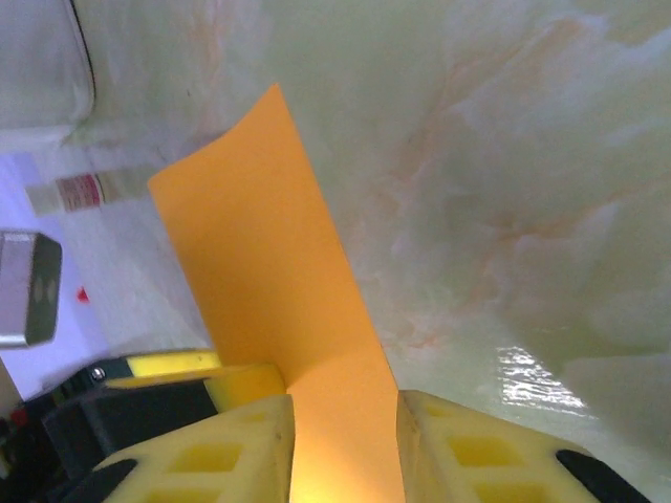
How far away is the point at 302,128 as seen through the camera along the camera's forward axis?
129 millimetres

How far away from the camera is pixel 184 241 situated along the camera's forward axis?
9.20 inches

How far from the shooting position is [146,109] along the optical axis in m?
0.219

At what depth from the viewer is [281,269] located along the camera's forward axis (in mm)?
163

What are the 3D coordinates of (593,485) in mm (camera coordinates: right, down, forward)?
(35, 32, 55)

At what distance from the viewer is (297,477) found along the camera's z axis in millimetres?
213

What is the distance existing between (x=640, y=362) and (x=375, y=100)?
8.2cm

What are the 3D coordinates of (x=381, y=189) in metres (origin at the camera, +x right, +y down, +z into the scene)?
(0.012, -0.017, 0.112)

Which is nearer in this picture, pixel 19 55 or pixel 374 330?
pixel 374 330

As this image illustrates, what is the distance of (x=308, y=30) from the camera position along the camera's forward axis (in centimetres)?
11.4

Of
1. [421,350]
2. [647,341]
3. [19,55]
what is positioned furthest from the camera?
[19,55]

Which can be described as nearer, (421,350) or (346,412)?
(421,350)

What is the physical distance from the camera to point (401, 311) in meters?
0.121

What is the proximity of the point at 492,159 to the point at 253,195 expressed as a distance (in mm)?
101

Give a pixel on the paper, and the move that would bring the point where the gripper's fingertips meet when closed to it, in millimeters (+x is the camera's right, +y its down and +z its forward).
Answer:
(262, 241), offset (-33, -41, 75)

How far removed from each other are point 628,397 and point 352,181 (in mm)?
83

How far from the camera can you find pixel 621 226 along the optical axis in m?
0.073

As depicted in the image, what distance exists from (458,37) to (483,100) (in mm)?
14
